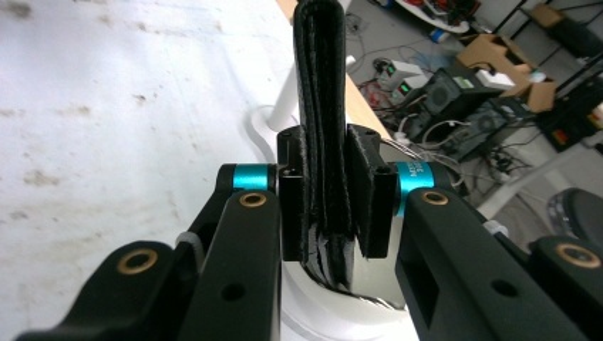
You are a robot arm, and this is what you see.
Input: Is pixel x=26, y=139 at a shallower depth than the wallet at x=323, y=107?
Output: no
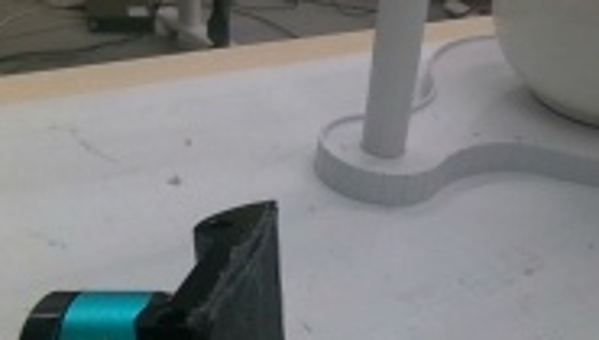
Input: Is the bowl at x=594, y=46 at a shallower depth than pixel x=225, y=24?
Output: yes
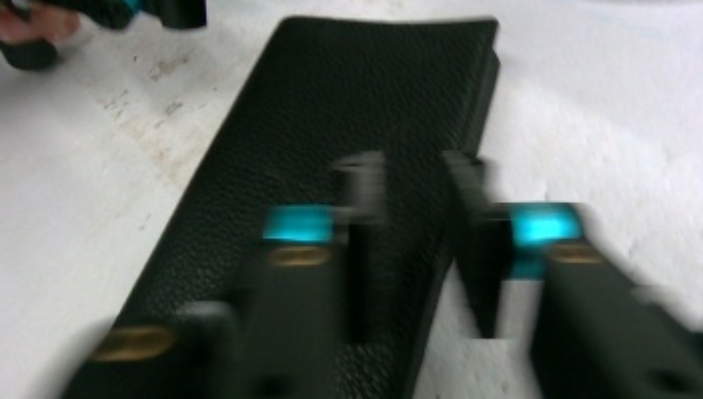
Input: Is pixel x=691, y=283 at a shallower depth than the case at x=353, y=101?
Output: yes
